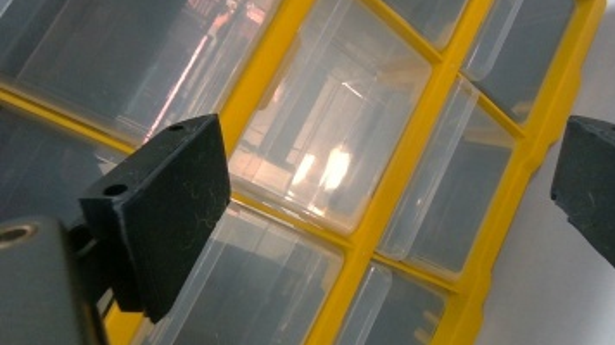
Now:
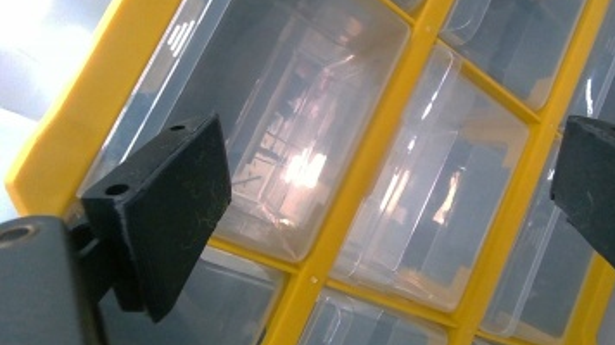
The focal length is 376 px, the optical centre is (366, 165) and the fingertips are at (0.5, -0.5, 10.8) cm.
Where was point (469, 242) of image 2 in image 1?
[369, 173]
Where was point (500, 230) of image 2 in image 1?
[399, 161]
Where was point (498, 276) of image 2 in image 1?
[395, 204]
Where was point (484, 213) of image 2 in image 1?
[386, 144]
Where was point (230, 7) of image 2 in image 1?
out of view
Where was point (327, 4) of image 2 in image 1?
out of view
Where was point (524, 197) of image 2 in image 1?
[423, 130]
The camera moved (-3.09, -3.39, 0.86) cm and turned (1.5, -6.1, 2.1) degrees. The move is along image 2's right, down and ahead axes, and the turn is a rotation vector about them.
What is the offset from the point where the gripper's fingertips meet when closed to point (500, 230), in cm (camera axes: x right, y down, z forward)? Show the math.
Same point in image 1: (399, 161)
Lens distortion: small
Corrected for the turn = (399, 161) rotated by (-1.5, 6.1, -2.1) degrees = (440, 169)
Disparity in y = 169 - 230 = -61 px
Pixels from centre = 169 - 165 = 4 px
Depth = (focal length * move down - pixels from centre * move ahead) / disparity = (376 * (-3.39) - 4 * 0.86) / (-61) = (-1274.64 - 3.44) / (-61) = -1278.08 / (-61) = 21.0 cm
Right of the camera = (x - centre x) * depth / focal length = (500 - 366) * 21.0 / 376 = 7.5 cm
Down from the camera = (y - centre y) * depth / focal length = (230 - 165) * 21.0 / 376 = 3.6 cm
Offset = (right, down, depth) - fingertips = (7.5, 3.6, 21.0) - (0.5, -0.5, 10.8) = (7.0, 4.1, 10.2) cm
Would closing now pinch that exact spot? no
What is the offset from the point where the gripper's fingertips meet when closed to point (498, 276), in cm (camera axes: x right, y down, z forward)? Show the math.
Same point in image 1: (395, 204)
Lens distortion: small
Corrected for the turn = (395, 204) rotated by (-1.5, 6.1, -2.1) degrees = (438, 213)
Disparity in y = 213 - 276 = -63 px
Pixels from centre = 213 - 165 = 48 px
Depth = (focal length * move down - pixels from centre * move ahead) / disparity = (376 * (-3.39) - 48 * 0.86) / (-63) = (-1274.64 - 41.28) / (-63) = -1315.92 / (-63) = 20.9 cm
Right of the camera = (x - centre x) * depth / focal length = (498 - 366) * 20.9 / 376 = 7.3 cm
Down from the camera = (y - centre y) * depth / focal length = (276 - 165) * 20.9 / 376 = 6.2 cm
Offset = (right, down, depth) - fingertips = (7.3, 6.2, 20.9) - (0.5, -0.5, 10.8) = (6.8, 6.7, 10.1) cm
Would closing now pinch that exact spot? no
